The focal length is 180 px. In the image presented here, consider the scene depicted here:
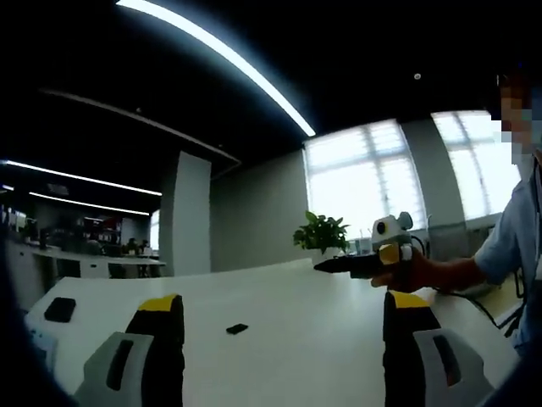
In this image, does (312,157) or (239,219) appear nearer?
(312,157)

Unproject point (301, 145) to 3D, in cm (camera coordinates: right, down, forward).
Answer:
(39.3, -120.0, 296.8)

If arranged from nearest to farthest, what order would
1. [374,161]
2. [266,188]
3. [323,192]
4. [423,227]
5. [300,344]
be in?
[300,344]
[423,227]
[374,161]
[323,192]
[266,188]

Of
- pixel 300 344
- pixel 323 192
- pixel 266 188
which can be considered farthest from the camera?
pixel 266 188

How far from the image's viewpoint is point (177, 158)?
8.710 feet

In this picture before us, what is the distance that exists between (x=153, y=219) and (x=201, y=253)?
3550 millimetres

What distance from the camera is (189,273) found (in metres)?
2.445

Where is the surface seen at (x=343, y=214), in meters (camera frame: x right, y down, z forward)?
(0.942, 0.001, 2.493)

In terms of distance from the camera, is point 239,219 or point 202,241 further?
point 239,219

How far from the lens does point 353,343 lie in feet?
0.630

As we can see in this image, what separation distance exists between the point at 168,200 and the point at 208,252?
111.3 cm

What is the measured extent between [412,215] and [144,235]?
702.4cm

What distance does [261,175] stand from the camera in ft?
10.917

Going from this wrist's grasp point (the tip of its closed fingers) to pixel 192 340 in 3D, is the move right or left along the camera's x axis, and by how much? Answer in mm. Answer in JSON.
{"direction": "left", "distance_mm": 138}

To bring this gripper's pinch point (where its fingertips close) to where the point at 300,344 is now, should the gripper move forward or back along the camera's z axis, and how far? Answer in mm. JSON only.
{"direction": "forward", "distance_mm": 92}

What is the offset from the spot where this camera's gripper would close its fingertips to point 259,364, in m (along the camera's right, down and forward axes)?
(-0.022, 0.140, 0.044)

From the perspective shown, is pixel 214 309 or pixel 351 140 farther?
pixel 351 140

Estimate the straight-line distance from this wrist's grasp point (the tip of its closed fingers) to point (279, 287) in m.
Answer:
0.564

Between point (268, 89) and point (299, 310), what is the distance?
81.75 inches

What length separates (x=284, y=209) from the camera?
2947mm

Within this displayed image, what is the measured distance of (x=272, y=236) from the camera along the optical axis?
2971 millimetres

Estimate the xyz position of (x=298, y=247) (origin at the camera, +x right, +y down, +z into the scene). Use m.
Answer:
(0.305, 0.507, 2.709)

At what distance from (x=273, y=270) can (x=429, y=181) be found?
2.280 metres

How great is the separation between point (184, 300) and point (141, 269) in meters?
4.386

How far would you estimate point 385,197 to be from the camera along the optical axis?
85.25 inches

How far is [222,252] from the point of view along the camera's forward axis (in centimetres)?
351.3

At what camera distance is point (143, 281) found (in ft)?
2.033
